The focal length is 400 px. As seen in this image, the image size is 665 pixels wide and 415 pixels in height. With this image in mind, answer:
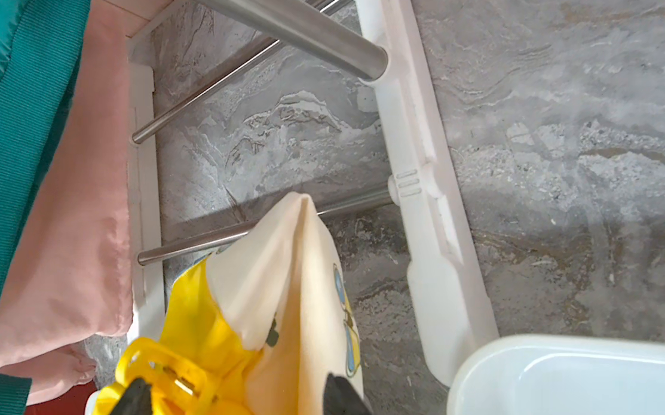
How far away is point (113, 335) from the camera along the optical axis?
0.401 m

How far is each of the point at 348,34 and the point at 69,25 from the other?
183 millimetres

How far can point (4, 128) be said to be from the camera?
0.220 meters

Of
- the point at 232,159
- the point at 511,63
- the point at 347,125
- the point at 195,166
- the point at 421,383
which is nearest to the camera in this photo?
the point at 511,63

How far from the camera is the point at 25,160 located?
229 millimetres

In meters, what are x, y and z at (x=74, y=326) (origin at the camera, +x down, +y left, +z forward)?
(0.115, 0.262, 0.371)

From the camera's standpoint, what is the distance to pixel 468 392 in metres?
0.243

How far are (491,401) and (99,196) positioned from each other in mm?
368

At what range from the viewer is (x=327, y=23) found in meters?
0.220

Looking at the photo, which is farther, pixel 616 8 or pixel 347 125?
pixel 347 125

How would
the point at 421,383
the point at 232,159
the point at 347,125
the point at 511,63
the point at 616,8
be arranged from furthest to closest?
the point at 232,159 → the point at 347,125 → the point at 421,383 → the point at 511,63 → the point at 616,8

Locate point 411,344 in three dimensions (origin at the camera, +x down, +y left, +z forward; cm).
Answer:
(9.3, -5.4, 32.6)

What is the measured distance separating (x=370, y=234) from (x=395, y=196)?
0.065 m

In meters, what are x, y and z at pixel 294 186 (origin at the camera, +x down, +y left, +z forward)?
(-0.021, 0.040, 0.392)

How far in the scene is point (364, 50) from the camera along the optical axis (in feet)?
0.830

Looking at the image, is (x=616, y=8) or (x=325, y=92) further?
(x=325, y=92)

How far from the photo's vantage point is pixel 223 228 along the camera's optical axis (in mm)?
438

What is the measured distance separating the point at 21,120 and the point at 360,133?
26.0 cm

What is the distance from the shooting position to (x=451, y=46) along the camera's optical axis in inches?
12.26

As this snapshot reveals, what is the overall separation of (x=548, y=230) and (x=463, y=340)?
8.2 cm

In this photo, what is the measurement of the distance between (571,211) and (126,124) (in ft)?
1.213

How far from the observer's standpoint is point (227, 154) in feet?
1.470

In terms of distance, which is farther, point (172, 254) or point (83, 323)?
point (172, 254)
